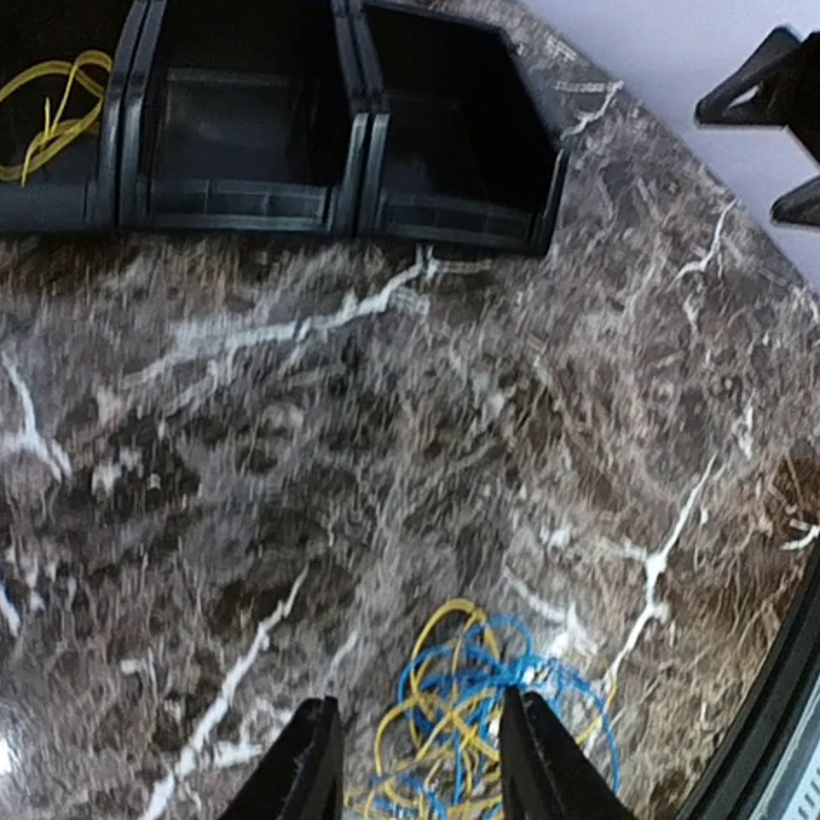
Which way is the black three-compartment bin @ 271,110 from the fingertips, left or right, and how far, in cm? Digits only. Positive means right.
-9.6
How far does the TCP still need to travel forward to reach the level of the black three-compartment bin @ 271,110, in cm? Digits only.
34.3
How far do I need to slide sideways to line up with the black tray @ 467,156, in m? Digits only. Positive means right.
+0.037
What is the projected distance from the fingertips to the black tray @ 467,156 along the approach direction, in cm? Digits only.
37.3
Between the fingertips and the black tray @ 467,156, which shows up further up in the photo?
the black tray @ 467,156
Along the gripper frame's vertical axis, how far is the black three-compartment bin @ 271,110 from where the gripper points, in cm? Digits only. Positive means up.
+12.3
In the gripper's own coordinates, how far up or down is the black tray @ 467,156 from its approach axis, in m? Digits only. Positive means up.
+0.088
